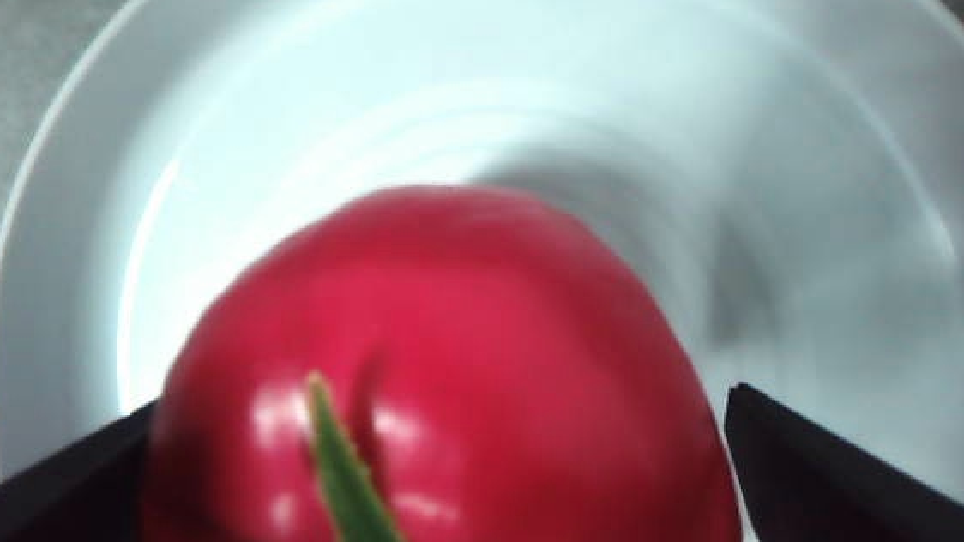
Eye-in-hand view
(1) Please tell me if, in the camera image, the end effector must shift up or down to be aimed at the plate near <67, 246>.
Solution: Up.
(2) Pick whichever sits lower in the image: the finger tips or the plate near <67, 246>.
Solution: The finger tips.
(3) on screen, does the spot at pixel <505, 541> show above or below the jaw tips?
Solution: Below.
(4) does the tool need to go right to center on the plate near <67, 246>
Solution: No.
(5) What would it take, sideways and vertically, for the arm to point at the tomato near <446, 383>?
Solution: Left 0.1 in; up 1.2 in.
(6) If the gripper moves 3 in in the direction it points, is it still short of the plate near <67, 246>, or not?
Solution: No.
